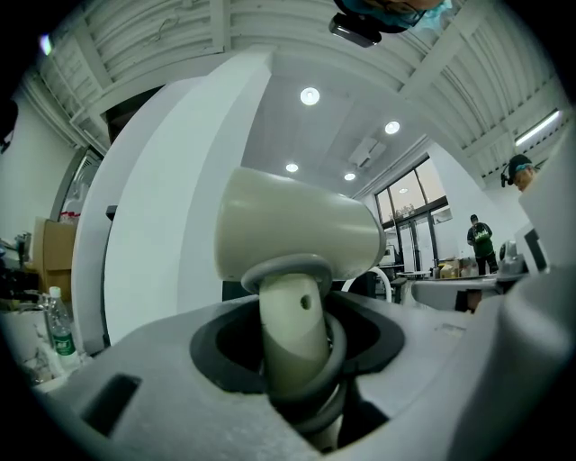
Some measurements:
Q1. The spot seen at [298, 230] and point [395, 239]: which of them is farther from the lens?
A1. Looks like point [395, 239].

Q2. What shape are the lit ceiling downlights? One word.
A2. Round

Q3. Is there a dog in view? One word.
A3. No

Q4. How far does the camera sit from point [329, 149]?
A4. It's roughly 16.5 feet from the lens.

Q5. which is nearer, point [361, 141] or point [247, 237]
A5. Point [247, 237], it seems.

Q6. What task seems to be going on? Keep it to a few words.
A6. Unclear; a pale handheld device sits in a holder

